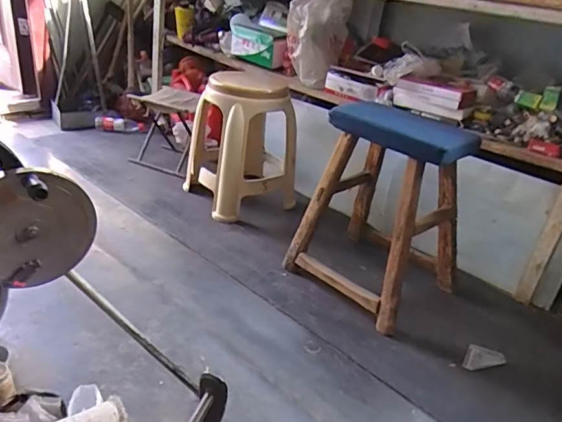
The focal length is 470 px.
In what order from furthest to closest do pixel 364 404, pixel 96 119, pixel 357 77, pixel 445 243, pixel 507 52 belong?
pixel 96 119, pixel 357 77, pixel 507 52, pixel 445 243, pixel 364 404

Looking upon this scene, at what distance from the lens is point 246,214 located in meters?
1.442

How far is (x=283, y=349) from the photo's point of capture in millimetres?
1038

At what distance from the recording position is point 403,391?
0.962 meters

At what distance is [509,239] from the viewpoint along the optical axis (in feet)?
4.144

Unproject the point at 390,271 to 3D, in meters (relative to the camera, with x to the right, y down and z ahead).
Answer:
(0.249, 0.138, 1.077)

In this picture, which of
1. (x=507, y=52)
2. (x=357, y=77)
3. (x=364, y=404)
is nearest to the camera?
(x=364, y=404)

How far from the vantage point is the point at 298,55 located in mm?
1509

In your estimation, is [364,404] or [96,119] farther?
[96,119]

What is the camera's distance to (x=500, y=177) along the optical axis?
1225 millimetres

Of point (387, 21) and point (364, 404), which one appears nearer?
point (364, 404)

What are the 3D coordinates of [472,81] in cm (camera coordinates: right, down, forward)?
(52.7, -35.7, 129.6)

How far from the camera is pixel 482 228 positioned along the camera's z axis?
1282mm

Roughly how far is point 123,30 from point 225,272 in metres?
1.348

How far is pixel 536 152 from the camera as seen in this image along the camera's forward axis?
3.852 feet

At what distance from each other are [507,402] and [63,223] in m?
0.915

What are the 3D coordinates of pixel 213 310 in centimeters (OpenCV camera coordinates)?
(-15.7, 23.3, 110.6)

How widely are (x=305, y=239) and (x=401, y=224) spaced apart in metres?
0.276

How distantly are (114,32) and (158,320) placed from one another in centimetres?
150.3

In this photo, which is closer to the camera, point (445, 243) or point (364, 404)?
point (364, 404)

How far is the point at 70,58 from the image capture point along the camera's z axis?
2.037 metres

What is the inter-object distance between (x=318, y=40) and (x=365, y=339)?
92.5cm

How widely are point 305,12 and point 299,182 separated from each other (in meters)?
0.574
